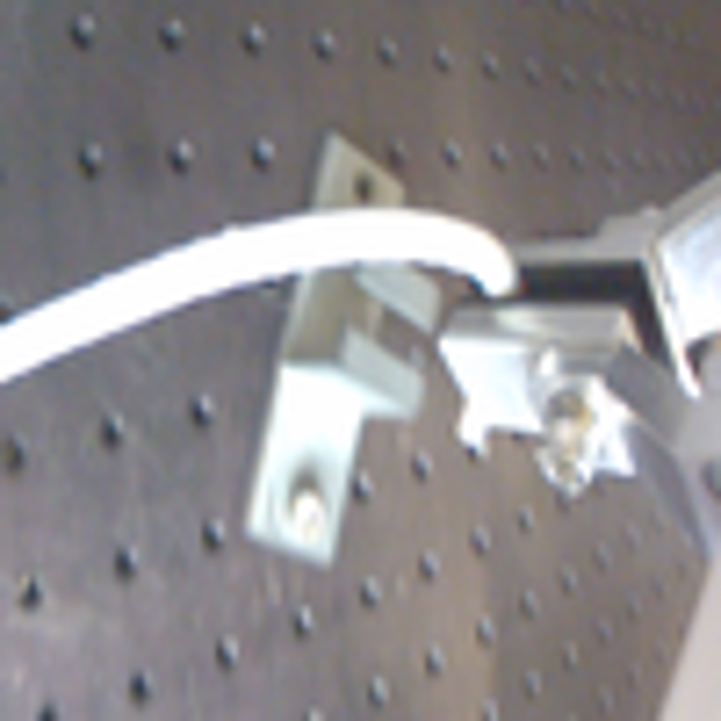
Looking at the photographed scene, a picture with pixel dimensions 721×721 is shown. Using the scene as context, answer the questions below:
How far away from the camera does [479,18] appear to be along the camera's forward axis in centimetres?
25.6

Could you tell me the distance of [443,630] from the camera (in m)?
0.241

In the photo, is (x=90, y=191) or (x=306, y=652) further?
(x=306, y=652)

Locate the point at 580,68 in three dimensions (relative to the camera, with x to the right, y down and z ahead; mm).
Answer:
(92, -90, 296)

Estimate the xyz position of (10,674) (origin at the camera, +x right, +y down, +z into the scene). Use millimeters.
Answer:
(-79, 55, 155)

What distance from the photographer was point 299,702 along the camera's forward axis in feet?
0.674

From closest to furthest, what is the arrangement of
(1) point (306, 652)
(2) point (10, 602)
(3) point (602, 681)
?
(2) point (10, 602) < (1) point (306, 652) < (3) point (602, 681)

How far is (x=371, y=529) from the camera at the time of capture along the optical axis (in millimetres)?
222

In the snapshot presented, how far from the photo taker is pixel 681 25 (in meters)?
0.359

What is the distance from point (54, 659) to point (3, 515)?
0.029 meters

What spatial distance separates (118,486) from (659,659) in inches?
10.61

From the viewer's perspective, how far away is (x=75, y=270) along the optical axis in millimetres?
167

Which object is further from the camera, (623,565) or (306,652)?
(623,565)

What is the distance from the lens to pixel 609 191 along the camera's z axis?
1.006ft

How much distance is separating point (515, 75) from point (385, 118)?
6.8 centimetres

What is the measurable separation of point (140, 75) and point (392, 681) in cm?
15.2

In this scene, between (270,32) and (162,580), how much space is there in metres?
0.114

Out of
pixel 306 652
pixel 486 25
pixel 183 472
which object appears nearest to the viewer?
pixel 183 472

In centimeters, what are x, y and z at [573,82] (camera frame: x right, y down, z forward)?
(8.7, -8.4, 29.2)

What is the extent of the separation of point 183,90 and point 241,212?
0.094 feet

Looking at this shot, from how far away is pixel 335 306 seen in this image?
0.689 ft

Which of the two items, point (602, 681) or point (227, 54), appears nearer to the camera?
point (227, 54)

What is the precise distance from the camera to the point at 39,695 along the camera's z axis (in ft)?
0.523
